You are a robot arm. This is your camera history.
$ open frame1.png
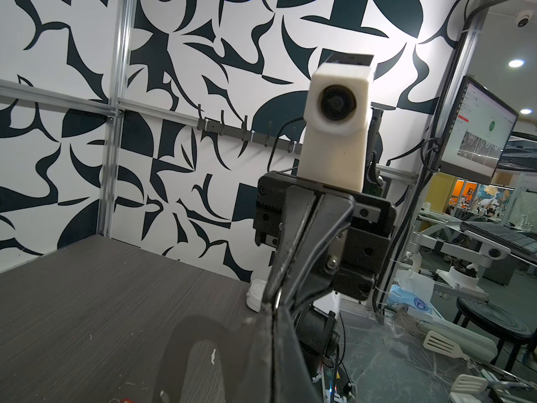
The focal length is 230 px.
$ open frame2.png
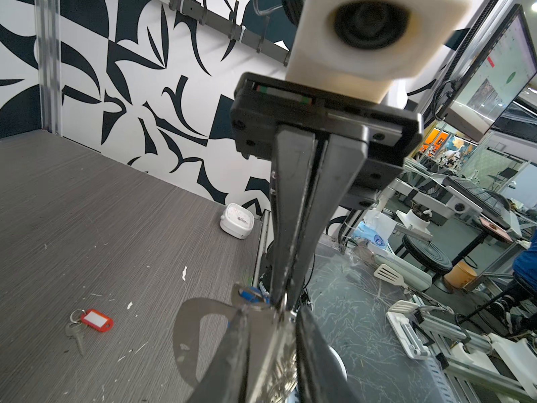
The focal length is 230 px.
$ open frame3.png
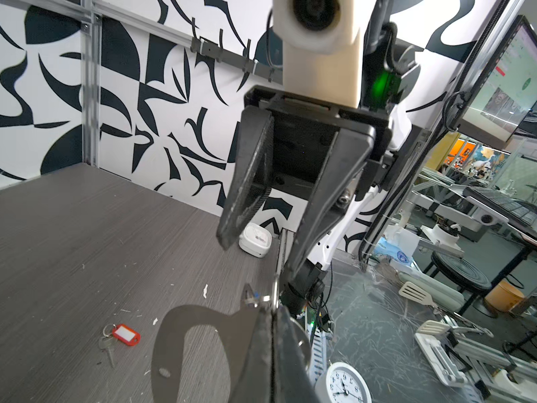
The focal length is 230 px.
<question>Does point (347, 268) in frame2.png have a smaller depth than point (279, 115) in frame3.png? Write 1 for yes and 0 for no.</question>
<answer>0</answer>
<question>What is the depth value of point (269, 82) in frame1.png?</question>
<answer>70.4 cm</answer>
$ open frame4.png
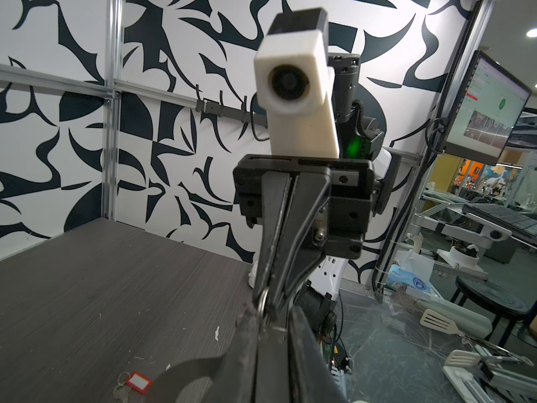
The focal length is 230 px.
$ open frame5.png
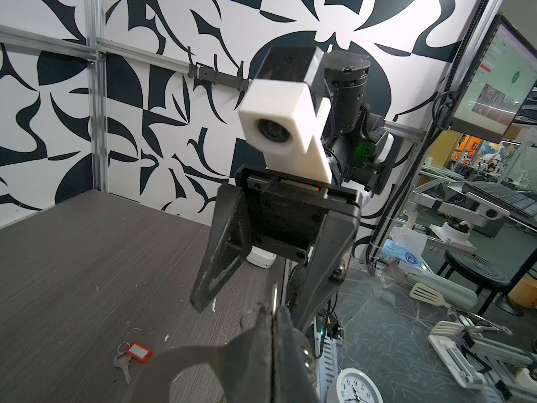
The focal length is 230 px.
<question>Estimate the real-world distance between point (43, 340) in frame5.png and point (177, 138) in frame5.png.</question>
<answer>56.6 cm</answer>
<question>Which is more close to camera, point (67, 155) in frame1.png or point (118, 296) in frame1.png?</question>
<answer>Point (118, 296) in frame1.png</answer>
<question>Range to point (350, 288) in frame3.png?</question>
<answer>67.4 cm</answer>
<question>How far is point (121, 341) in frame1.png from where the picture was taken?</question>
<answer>47.5 cm</answer>
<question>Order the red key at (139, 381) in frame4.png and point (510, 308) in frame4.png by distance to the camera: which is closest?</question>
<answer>The red key at (139, 381) in frame4.png</answer>
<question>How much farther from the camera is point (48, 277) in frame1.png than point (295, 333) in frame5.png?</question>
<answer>50.6 cm</answer>
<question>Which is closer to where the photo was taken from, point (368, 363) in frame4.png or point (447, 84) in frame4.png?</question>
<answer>Point (368, 363) in frame4.png</answer>
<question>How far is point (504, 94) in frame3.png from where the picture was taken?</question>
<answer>50.9 cm</answer>
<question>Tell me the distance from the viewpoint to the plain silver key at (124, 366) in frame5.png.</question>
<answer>38.4 cm</answer>
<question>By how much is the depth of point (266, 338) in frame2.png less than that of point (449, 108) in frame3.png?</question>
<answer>40.4 cm</answer>
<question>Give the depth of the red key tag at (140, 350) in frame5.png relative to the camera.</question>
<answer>40.7 cm</answer>
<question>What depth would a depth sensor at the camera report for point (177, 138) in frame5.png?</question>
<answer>76.4 cm</answer>
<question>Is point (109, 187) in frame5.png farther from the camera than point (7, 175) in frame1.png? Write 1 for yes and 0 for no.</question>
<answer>1</answer>
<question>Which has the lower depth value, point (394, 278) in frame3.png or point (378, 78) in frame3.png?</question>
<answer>Point (378, 78) in frame3.png</answer>
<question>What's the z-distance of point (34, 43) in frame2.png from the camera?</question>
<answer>59.6 cm</answer>
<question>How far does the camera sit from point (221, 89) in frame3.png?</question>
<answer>67.6 cm</answer>
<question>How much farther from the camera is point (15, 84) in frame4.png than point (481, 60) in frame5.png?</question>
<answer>7.6 cm</answer>
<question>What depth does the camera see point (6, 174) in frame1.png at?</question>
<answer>55.3 cm</answer>
